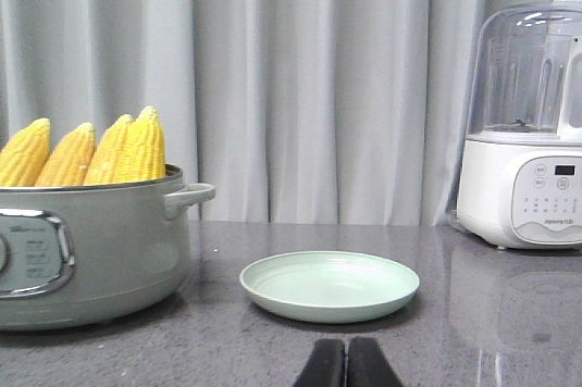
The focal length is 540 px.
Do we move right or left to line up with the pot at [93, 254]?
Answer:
Left.
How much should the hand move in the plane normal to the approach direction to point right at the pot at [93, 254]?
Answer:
Left: 8.5 inches / down: 4.2 inches.
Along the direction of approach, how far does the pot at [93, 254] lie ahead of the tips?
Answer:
13.2 inches.
